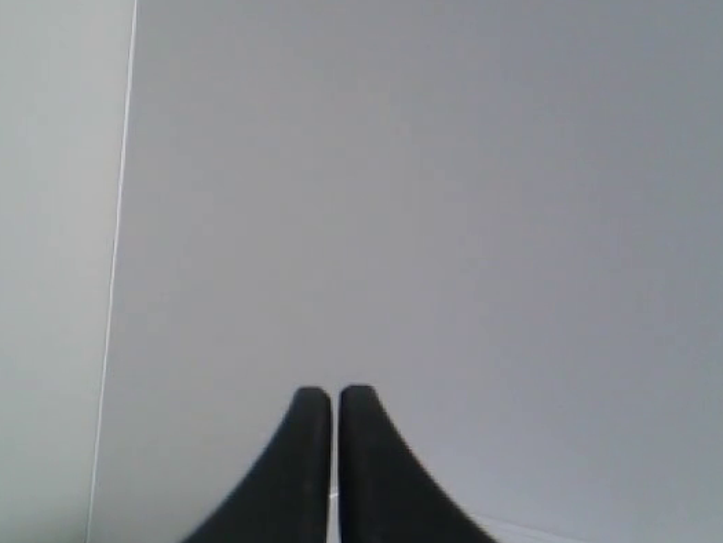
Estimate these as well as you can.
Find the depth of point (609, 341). It's roughly 26.9 inches from the lens.
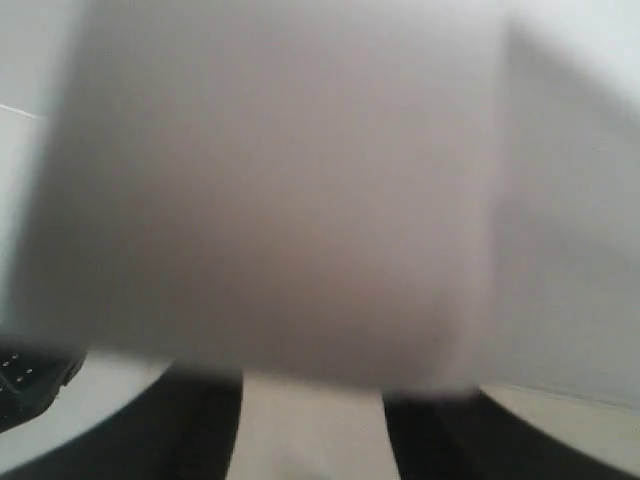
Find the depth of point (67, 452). It's roughly 2.5 inches from the lens.
